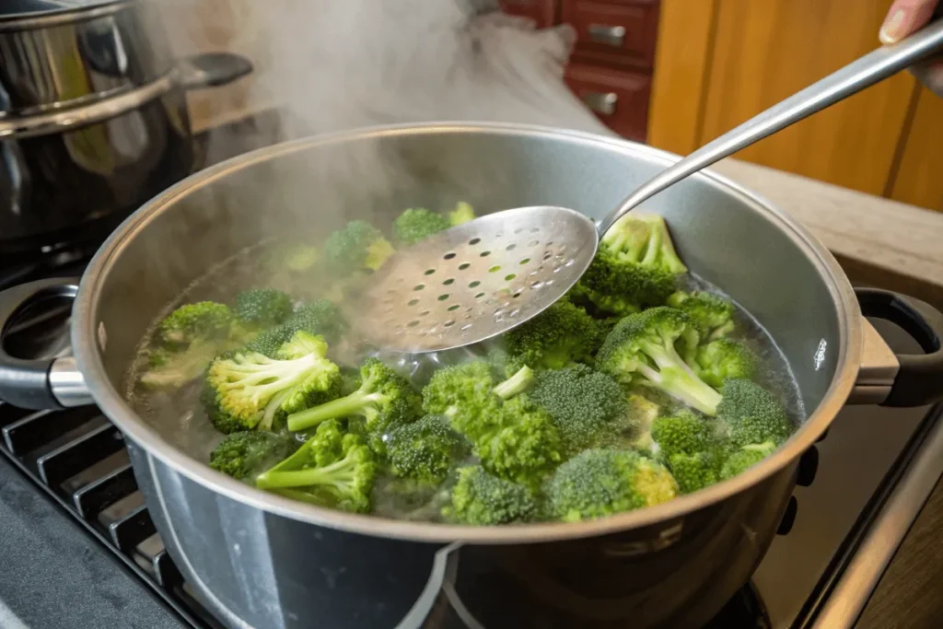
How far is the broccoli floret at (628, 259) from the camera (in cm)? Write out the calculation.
Edge pixels: (659, 215), (598, 316)
True size: about 4.8 cm
Size in pixels = sqrt((659 - 598)^2 + (316 - 215)^2) = 118 px
Focal length: about 1180 px
Distance = focal length * true size / size in pixels = 1180 * 4.8 / 118 = 48.0 cm
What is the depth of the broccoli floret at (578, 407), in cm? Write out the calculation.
Edge pixels: (551, 370), (608, 443)
True size: about 3.4 cm
Size in pixels = sqrt((608 - 551)^2 + (443 - 370)^2) = 93 px
Distance = focal length * true size / size in pixels = 1180 * 3.4 / 93 = 43.1 cm
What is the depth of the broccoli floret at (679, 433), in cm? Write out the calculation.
Edge pixels: (651, 433), (713, 433)
True size: about 2.2 cm
Size in pixels = 713 - 651 = 62 px
Distance = focal length * true size / size in pixels = 1180 * 2.2 / 62 = 41.9 cm
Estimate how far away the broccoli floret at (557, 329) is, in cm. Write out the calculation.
Edge pixels: (519, 362), (592, 317)
True size: about 3.3 cm
Size in pixels = sqrt((592 - 519)^2 + (362 - 317)^2) = 86 px
Distance = focal length * true size / size in pixels = 1180 * 3.3 / 86 = 45.3 cm
